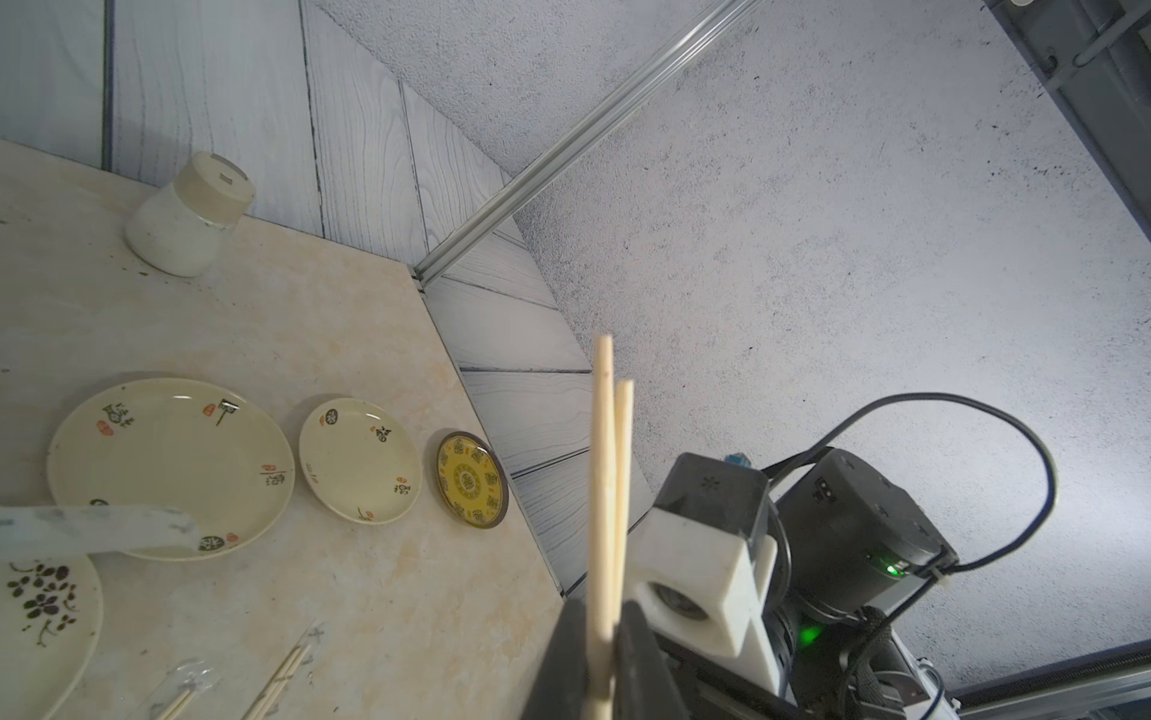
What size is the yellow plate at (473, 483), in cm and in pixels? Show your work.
Real span: about 14.9 cm
Opposite edges: (445, 438), (497, 524)
Apparent span = sqrt((497 - 445)^2 + (524 - 438)^2) = 100 px
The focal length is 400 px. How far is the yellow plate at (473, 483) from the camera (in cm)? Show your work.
Distance = focal length * real span / apparent span = 400 * 14.9 / 100 = 59.6 cm
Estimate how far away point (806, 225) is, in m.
0.619
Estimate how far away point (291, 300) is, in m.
0.503
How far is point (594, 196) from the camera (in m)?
0.723
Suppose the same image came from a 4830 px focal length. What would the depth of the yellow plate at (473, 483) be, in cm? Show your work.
Distance = focal length * real span / apparent span = 4830 * 14.9 / 100 = 719.7 cm
